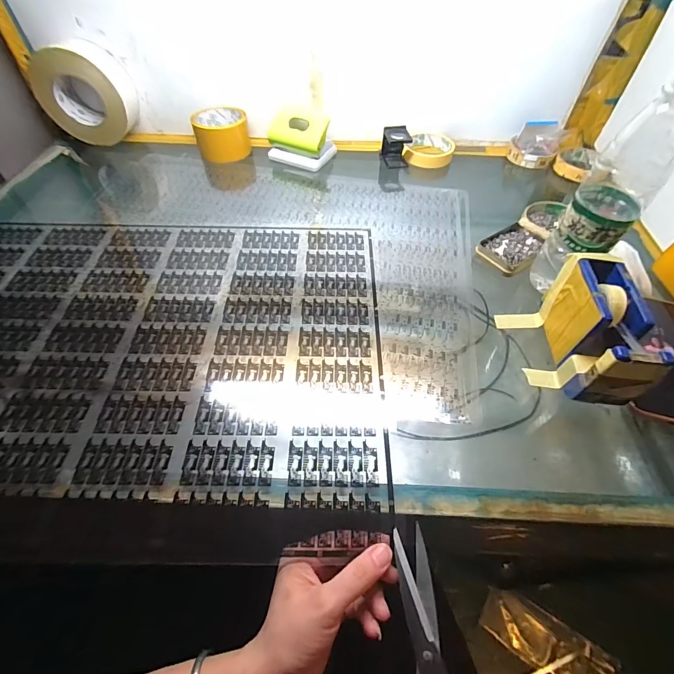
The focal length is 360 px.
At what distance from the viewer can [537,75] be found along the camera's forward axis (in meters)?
0.65

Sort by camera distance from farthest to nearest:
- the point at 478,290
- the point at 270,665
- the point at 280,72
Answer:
1. the point at 280,72
2. the point at 478,290
3. the point at 270,665

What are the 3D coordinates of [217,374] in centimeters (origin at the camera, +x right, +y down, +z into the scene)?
(-12.0, 3.8, 36.1)

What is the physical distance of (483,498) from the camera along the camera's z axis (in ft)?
0.98

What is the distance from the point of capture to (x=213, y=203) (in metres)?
0.55

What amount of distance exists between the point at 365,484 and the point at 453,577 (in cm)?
81.6

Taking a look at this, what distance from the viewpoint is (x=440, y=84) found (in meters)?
0.73

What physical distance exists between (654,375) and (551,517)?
0.14 meters

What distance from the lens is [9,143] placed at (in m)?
0.78

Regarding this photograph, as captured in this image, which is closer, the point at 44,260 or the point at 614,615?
the point at 44,260

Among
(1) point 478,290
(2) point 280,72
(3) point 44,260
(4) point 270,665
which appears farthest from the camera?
(2) point 280,72

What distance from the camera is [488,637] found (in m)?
0.85

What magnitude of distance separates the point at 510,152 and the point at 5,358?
0.79m

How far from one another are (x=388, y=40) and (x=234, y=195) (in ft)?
1.59

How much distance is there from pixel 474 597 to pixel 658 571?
42.5 cm

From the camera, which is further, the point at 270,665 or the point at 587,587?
the point at 587,587

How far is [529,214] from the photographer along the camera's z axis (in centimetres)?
52.2

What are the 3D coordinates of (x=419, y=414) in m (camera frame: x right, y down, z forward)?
(0.077, 0.073, 0.337)

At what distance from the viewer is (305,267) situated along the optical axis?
45.8 cm

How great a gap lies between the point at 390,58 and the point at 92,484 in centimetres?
87.5

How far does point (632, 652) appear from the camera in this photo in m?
0.85

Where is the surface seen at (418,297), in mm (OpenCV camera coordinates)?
(98, -47, 429)

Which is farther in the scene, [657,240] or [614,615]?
[614,615]
